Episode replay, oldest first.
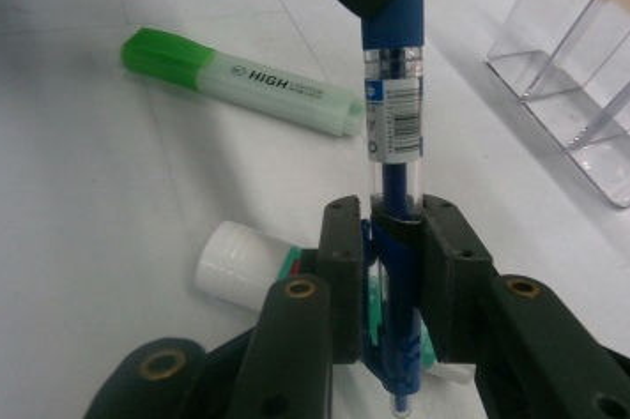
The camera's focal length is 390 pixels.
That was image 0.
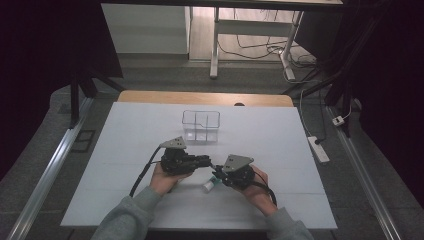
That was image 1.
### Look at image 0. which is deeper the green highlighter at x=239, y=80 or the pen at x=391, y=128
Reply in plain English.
The green highlighter is the farther one.

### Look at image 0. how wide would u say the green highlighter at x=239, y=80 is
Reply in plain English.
Maybe 2.2 cm.

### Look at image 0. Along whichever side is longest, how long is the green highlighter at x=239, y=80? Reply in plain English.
11.7 cm, roughly.

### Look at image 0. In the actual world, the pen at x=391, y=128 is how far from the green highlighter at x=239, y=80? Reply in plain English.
Roughly 12.4 cm in a straight line.

